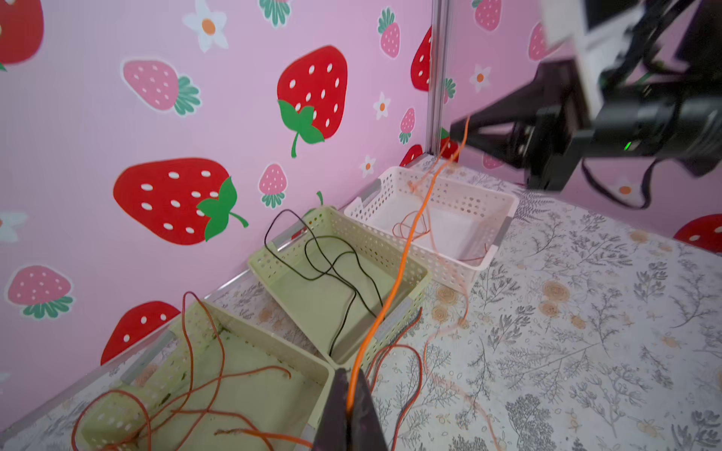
Is it more than 200 mm from the camera to the surface at <166, 211>? Reply YES or NO. YES.
Determine the distance from the surface at <166, 211> to the surface at <403, 121>. I need it in mm. 630 mm.
What's the range from the camera to the surface at <403, 121>? I need it in mm. 744 mm.
At what distance from the camera does the surface at <454, 409> appear? I need it in mm. 351 mm.
Looking at this photo, what's the depth of the surface at <497, 16>? I need it in mm. 560 mm.
